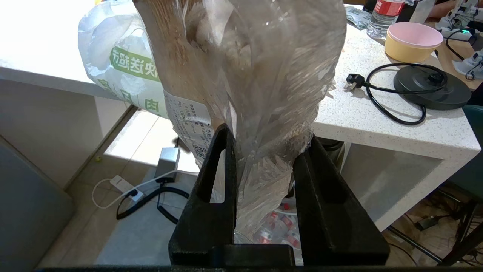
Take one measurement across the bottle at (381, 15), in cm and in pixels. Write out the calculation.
True span ≈ 6.1 cm
Opposite edges: (372, 12), (395, 21)
Span in the image = sqrt((395 - 372)^2 + (21 - 12)^2) = 25 px
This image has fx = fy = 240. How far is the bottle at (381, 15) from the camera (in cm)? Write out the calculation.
Depth = focal length * true span / span in the image = 240 * 6.1 / 25 = 58.6 cm
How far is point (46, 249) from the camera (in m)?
1.045
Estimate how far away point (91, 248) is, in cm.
106.8
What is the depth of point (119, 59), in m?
0.375
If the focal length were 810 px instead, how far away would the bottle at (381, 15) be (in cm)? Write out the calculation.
Depth = focal length * true span / span in the image = 810 * 6.1 / 25 = 197.6 cm
